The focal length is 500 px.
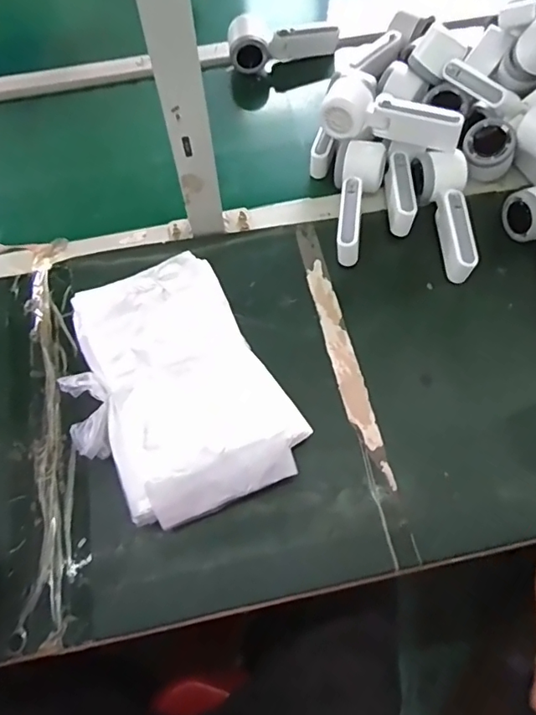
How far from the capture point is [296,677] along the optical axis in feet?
1.839

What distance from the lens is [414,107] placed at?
1.945ft

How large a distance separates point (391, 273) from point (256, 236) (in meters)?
0.169

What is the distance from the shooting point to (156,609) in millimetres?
445

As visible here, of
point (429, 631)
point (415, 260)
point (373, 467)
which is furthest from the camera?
point (429, 631)

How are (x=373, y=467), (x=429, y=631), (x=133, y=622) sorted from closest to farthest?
(x=133, y=622) → (x=373, y=467) → (x=429, y=631)

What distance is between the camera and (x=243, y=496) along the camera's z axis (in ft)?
1.558

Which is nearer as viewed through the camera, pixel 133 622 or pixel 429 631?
pixel 133 622

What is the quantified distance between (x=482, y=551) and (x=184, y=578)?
273 mm

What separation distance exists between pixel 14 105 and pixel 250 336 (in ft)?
1.933

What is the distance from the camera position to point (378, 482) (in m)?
0.491

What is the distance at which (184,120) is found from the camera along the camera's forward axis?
0.473m

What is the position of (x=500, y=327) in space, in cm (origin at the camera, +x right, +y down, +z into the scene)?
(26.2, -3.4, 56.9)

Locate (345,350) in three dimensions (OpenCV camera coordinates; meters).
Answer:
(0.085, -0.008, 0.555)

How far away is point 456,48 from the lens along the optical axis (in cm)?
64.2

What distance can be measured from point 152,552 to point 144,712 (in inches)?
13.78

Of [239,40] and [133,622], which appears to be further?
[239,40]

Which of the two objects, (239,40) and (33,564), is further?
(239,40)

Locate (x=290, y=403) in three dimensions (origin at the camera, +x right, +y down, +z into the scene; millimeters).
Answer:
(22, 45, 501)

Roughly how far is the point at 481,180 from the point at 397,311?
9.42 inches

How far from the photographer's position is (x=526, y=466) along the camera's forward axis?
19.64 inches

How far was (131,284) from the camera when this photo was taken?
516mm

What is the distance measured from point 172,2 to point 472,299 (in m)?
0.421
